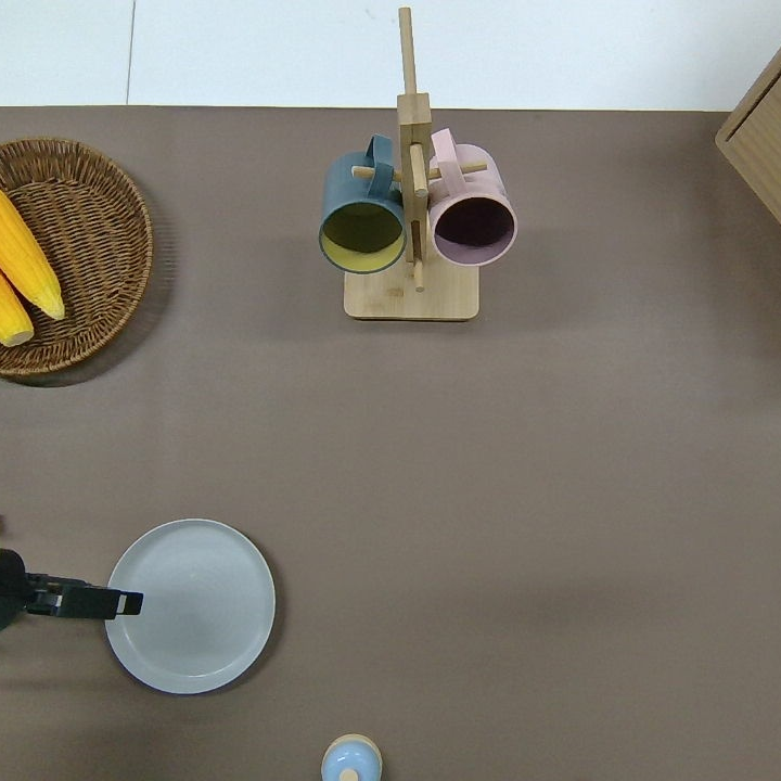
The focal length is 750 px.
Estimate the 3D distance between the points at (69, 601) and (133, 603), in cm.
8.5
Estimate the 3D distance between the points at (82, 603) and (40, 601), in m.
0.035
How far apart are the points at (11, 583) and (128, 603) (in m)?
0.114
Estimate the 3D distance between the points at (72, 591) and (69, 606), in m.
0.013
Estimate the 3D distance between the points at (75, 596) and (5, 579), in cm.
5.7
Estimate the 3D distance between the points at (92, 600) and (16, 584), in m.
0.063
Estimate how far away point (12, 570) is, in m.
0.653
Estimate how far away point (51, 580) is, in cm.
69.3
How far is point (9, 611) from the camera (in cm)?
64.6
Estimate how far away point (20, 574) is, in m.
0.658
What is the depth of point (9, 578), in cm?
64.7
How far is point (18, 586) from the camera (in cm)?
65.2
